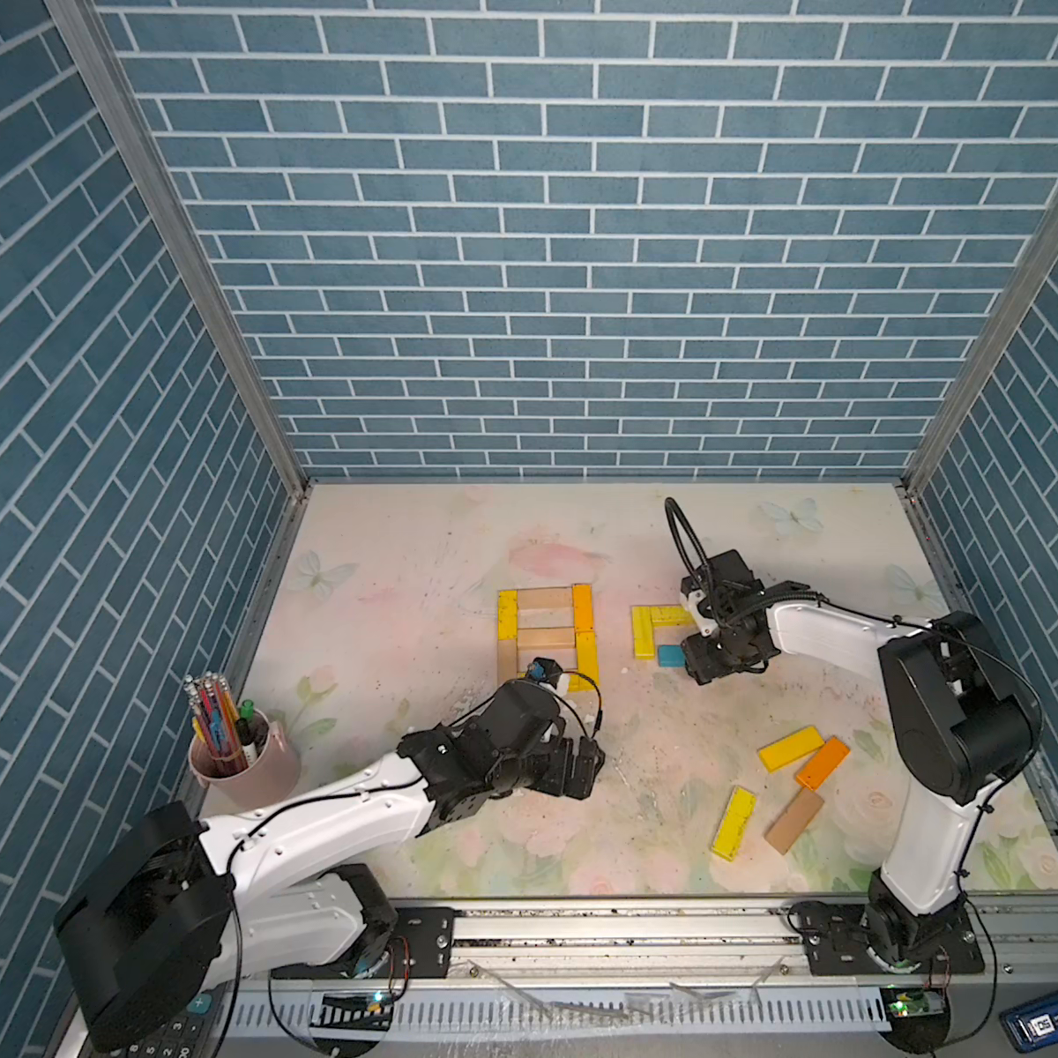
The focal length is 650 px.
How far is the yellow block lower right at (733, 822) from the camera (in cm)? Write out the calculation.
Endpoints: (721, 856), (745, 787)
Real size: about 9.0 cm
Size in the image = sqrt((745 - 721)^2 + (856 - 787)^2) = 73 px
Distance = focal length * real size / size in the image = 650 * 9.0 / 73 = 80.1 cm
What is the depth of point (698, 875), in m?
0.81
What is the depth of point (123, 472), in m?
0.80
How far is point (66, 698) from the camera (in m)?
0.71
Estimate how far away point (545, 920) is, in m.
0.78
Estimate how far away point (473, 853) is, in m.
0.82
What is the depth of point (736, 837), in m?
0.82
